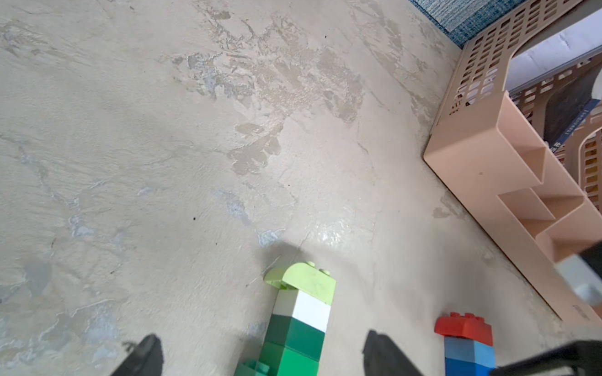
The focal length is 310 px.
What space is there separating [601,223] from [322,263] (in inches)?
14.67

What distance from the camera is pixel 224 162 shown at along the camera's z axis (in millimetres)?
259

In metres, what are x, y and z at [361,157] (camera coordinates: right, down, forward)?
(0.065, -0.033, 0.354)

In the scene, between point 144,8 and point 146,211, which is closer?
point 146,211

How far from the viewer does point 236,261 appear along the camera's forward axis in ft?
0.793

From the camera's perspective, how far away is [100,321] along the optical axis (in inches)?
7.22

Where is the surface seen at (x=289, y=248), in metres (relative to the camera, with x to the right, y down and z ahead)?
(-0.012, 0.049, 0.271)

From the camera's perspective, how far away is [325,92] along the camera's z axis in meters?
0.351

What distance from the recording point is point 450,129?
0.405 m

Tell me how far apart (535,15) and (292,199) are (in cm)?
44.0

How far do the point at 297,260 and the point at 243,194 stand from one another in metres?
0.072

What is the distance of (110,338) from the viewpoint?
184 millimetres

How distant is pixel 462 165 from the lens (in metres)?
0.387

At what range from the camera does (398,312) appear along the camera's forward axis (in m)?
0.322

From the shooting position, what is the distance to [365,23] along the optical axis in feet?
1.429

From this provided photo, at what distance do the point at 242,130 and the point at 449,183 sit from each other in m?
0.279

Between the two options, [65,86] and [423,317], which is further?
[423,317]

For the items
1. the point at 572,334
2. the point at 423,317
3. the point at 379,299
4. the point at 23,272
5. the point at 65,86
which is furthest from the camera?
the point at 572,334

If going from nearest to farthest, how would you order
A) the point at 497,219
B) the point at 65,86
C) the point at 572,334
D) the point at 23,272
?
the point at 23,272 → the point at 65,86 → the point at 497,219 → the point at 572,334

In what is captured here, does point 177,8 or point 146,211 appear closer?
point 146,211

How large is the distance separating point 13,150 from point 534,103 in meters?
0.580

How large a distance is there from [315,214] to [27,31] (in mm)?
266

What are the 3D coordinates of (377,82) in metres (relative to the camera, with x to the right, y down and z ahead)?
(0.098, -0.132, 0.412)
